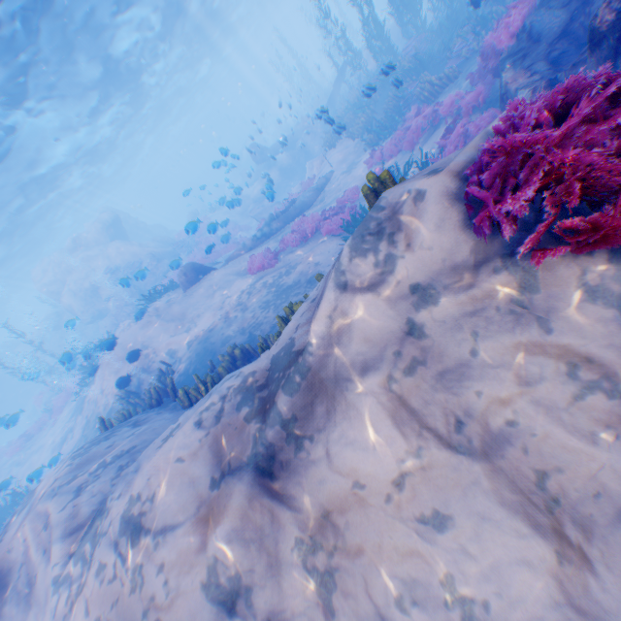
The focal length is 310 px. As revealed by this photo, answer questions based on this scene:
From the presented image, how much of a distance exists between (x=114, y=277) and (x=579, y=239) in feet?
95.1

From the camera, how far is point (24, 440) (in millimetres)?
20406

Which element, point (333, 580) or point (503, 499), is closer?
point (503, 499)

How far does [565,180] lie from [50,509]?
797 centimetres

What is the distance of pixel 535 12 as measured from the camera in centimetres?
731

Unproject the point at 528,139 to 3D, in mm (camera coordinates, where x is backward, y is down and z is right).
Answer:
(-1954, -1078, 1371)

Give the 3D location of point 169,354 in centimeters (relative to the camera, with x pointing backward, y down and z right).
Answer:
(-1217, 173, -553)

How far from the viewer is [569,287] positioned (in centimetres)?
232

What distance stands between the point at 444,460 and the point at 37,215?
1563 inches

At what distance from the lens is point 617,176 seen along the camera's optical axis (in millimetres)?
1795

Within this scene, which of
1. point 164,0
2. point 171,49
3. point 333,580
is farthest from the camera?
point 171,49

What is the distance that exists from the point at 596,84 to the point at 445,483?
295 centimetres

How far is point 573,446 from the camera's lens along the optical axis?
2.12 meters

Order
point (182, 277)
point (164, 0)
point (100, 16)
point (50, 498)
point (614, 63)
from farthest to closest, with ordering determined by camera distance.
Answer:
point (164, 0), point (100, 16), point (182, 277), point (50, 498), point (614, 63)

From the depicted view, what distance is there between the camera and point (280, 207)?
61.0ft

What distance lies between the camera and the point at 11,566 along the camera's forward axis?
517 centimetres

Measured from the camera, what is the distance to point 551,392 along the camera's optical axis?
223cm

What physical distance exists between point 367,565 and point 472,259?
257 centimetres

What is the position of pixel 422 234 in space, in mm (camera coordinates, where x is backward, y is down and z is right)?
(-2760, -677, 996)

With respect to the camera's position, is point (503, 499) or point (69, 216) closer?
point (503, 499)

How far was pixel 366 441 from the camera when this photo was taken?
262 centimetres

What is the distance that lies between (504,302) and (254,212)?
21.4 metres

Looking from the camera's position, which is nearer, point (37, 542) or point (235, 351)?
point (37, 542)
